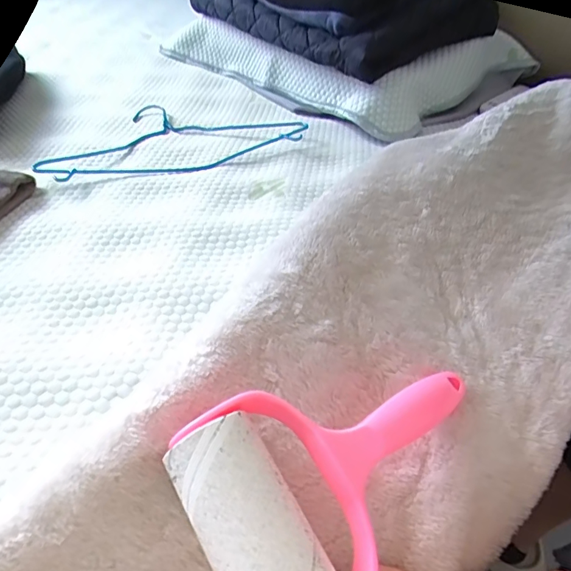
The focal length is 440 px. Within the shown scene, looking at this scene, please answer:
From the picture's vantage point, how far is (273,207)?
0.541 metres

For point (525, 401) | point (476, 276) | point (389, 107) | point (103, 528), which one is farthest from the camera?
point (389, 107)

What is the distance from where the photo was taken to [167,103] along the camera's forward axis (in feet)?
2.574

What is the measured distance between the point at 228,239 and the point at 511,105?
1.156 ft

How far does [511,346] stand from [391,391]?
4.13 inches

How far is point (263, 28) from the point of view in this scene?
0.797 meters

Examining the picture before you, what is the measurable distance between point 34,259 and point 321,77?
57.1 cm

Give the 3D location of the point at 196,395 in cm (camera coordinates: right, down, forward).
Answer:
(-5.2, 6.5, 25.6)

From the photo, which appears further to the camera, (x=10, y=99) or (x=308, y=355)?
(x=10, y=99)

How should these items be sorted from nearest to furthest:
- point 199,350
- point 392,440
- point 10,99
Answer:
point 392,440 → point 199,350 → point 10,99

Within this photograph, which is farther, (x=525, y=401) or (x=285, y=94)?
(x=285, y=94)

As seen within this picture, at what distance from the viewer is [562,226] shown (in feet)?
1.351

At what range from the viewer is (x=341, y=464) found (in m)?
0.225

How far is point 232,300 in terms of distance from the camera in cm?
30.7

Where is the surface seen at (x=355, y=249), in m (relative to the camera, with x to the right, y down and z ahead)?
(0.057, -0.029, 0.354)

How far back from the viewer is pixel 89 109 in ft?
2.503

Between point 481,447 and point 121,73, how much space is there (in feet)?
3.155

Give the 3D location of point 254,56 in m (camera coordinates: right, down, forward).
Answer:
(-0.062, -0.458, 0.872)

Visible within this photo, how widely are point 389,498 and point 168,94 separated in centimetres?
79.5

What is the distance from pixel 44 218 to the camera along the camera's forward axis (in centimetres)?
50.9

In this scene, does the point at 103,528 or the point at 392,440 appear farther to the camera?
the point at 392,440

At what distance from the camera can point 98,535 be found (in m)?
0.202

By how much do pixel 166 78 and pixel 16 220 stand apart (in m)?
0.526
